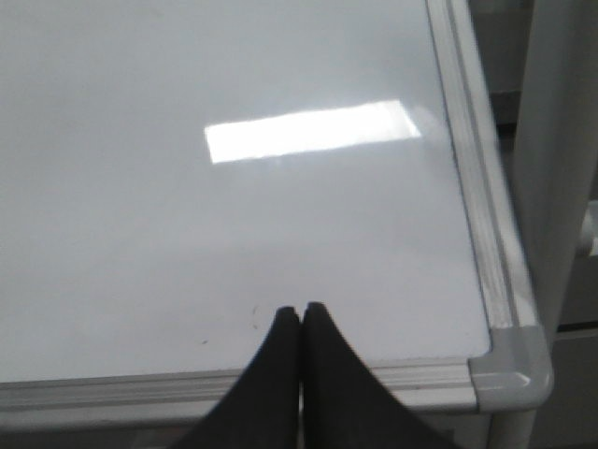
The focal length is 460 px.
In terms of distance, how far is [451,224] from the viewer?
20.7 centimetres

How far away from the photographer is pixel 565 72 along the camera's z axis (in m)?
0.15

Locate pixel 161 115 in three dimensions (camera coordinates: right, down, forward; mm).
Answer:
(-71, -50, 230)

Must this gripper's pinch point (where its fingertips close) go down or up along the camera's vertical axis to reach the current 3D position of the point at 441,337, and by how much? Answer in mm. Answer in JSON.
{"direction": "down", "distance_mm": 19}

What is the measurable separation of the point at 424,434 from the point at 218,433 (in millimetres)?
29

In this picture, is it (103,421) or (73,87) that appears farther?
(73,87)

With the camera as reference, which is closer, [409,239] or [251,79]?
[409,239]

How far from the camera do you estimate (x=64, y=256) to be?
21.2 cm

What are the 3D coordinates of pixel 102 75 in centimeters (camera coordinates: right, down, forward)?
(-10.3, -7.2, 23.7)

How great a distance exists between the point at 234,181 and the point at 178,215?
0.101 ft

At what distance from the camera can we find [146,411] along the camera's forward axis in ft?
0.61

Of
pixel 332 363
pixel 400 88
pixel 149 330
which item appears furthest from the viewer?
pixel 400 88

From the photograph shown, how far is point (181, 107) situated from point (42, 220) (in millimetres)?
85

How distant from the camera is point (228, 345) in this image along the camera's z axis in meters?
0.20

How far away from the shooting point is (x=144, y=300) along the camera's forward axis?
0.671 feet

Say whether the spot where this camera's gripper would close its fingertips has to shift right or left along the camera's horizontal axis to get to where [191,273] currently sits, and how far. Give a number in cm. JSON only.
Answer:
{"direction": "left", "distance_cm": 5.1}

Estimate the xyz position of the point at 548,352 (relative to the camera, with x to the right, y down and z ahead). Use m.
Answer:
(0.099, 0.055, 0.186)

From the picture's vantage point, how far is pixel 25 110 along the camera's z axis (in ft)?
0.77

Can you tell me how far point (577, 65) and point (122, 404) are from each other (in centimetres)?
20.8

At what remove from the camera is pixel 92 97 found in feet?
0.77

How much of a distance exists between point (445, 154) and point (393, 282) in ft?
0.22

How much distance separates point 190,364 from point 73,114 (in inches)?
5.41

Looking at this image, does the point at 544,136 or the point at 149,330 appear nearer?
the point at 544,136

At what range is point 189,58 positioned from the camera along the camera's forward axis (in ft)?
0.78

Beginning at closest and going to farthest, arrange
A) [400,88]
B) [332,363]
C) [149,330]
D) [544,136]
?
[332,363] → [544,136] → [149,330] → [400,88]

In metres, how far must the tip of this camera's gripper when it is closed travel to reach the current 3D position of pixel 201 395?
0.09

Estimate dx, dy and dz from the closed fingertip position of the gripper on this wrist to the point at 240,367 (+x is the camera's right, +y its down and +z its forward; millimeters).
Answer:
(-27, 32, 75)
